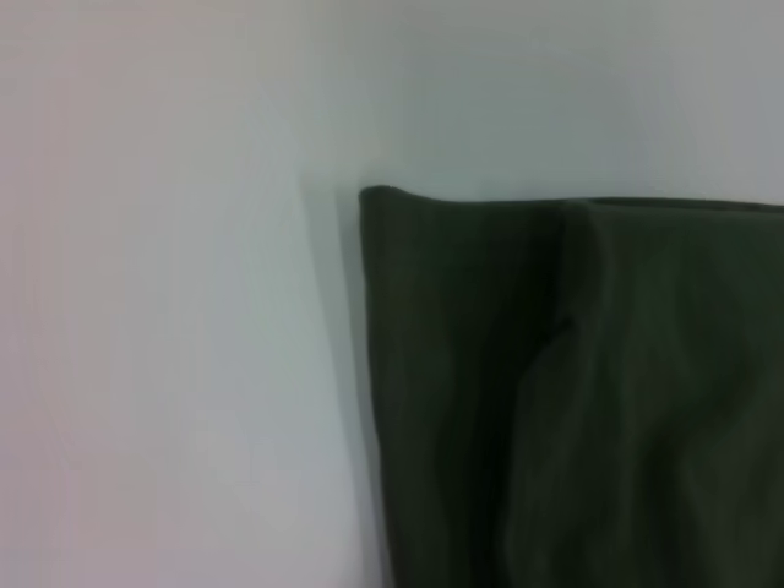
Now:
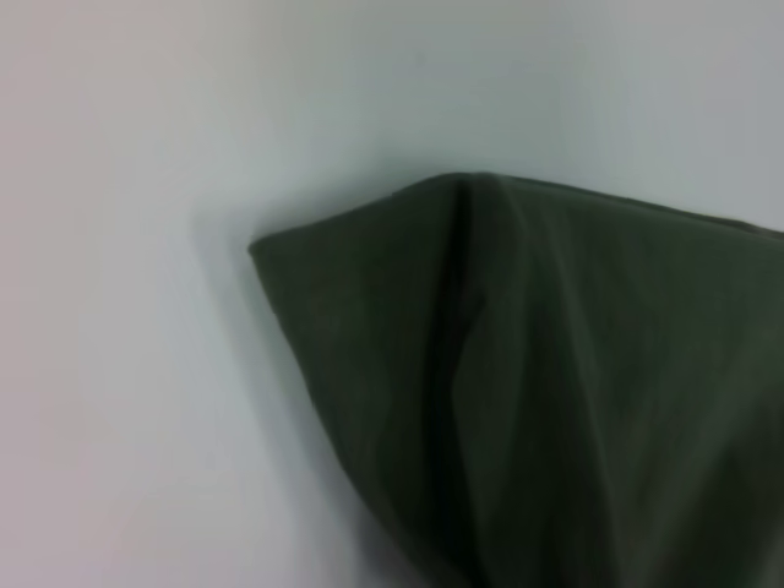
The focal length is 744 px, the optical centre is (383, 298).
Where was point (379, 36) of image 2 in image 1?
[472, 84]
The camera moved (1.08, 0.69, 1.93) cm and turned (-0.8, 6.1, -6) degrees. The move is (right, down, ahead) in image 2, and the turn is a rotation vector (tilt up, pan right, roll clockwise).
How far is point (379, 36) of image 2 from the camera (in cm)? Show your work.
Same point in image 1: (472, 84)
Lens distortion: small
With the camera's turn undone = (472, 84) rotated by (0.8, -6.1, 6) degrees = (415, 81)
Shift in y = 81 − 36 = 45 px
Pixels from centre = 81 − 298 = -217 px
Depth = (focal length × move down − pixels from centre × move ahead) / shift = (744 × 0.69 − (-217) × 1.93) / 45 = (513.36 − (-418.81)) / 45 = 932.17 / 45 = 20.7 cm
